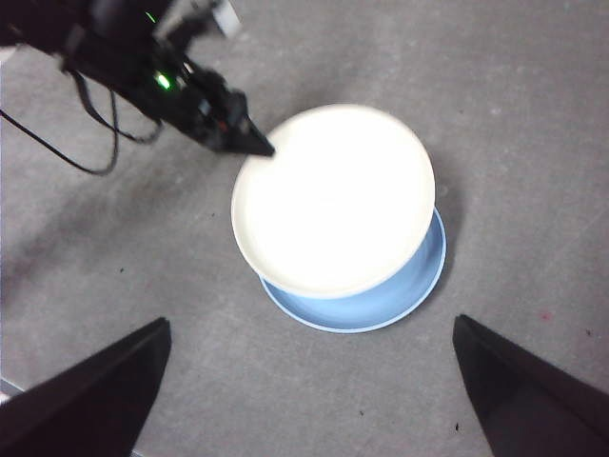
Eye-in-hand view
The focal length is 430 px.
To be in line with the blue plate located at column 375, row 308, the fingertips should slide 6.3 cm to the right.
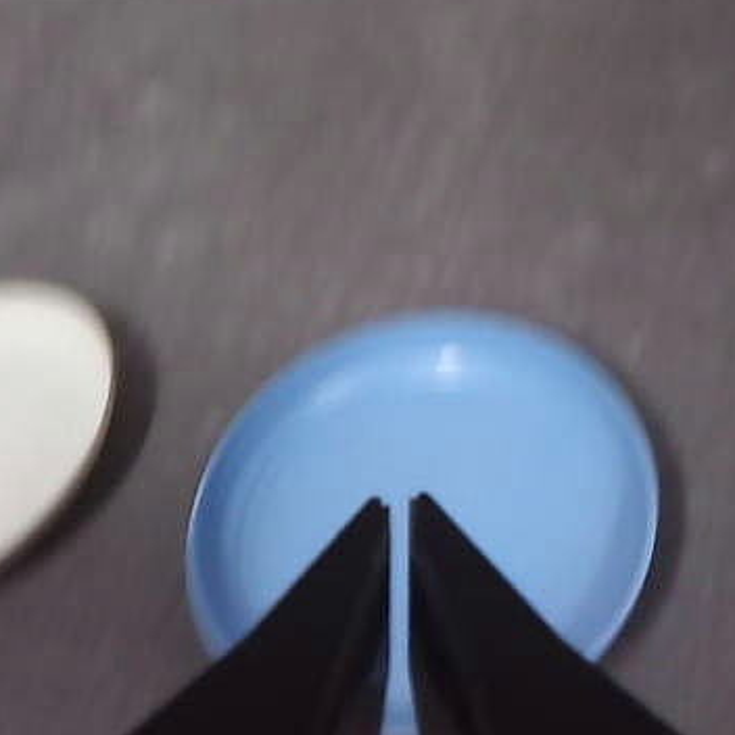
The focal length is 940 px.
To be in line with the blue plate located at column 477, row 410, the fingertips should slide 3.8 cm to the right.
